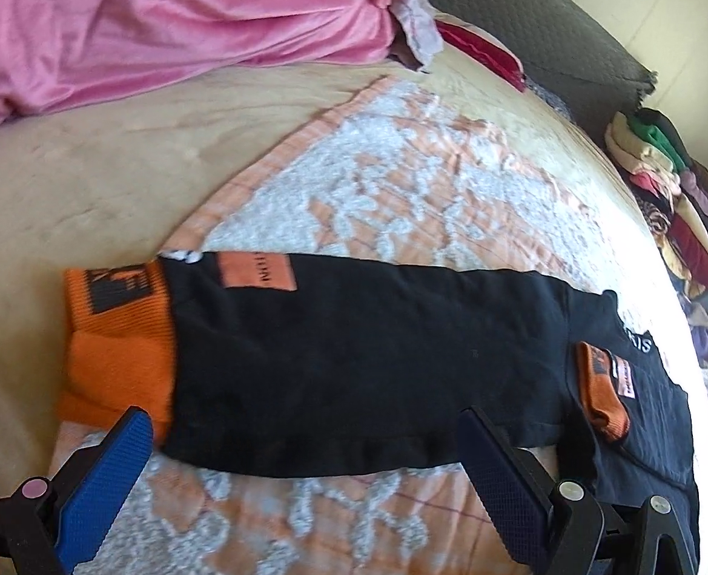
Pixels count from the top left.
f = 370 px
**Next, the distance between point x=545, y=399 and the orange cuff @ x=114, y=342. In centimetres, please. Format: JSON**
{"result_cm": 26.0}

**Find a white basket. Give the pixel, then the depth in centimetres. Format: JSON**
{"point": null, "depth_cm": null}

